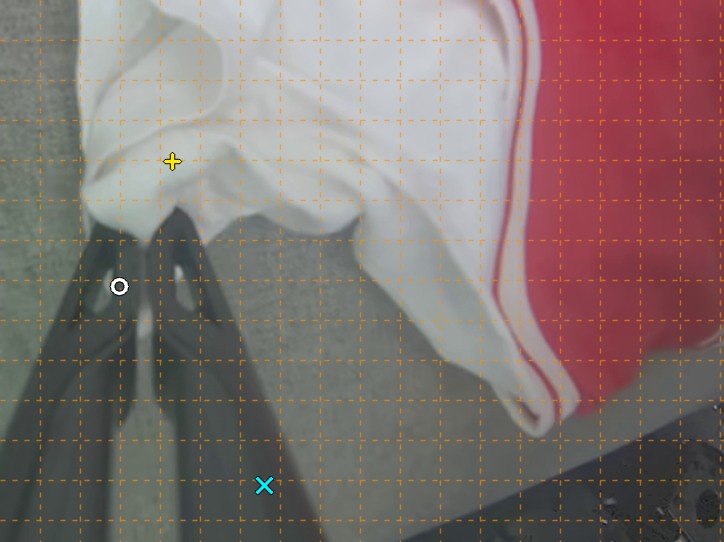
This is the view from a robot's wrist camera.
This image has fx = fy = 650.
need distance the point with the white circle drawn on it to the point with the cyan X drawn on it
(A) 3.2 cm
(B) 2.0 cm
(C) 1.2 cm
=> (A)
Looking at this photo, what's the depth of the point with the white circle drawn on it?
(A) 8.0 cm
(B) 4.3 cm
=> (A)
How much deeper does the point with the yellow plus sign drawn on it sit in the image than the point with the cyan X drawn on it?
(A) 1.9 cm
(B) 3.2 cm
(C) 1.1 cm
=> (B)
